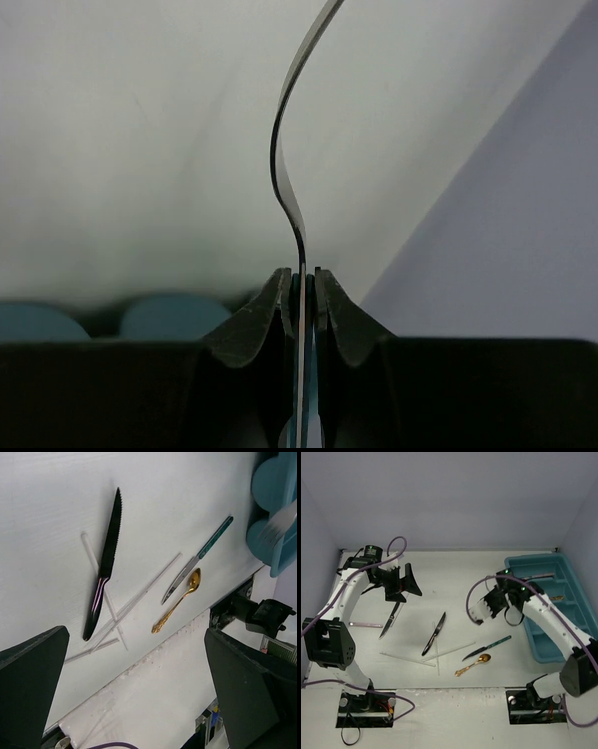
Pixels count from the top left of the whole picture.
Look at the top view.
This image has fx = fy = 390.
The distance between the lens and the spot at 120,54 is 0.214 m.
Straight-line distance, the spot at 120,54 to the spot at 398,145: 0.278 m.
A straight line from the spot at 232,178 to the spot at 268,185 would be 0.038 m long.
